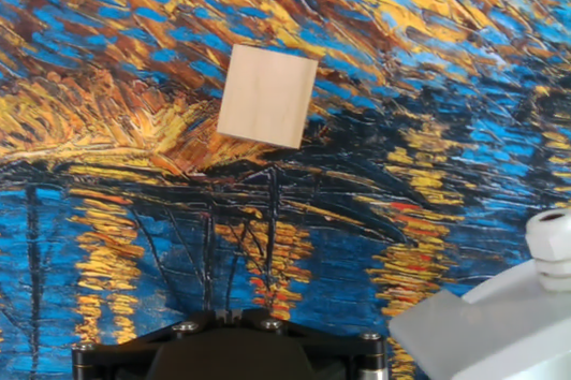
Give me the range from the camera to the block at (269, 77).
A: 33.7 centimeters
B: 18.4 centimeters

A: 33.7 centimeters

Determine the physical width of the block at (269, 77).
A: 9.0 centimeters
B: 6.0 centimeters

B: 6.0 centimeters

